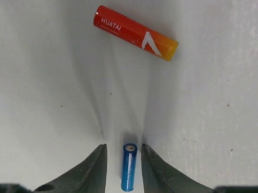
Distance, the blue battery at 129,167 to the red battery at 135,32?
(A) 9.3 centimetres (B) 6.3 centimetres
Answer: A
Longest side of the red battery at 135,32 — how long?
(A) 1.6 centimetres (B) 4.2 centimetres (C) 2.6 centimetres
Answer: B
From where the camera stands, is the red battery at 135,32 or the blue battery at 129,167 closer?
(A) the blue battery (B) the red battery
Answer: B
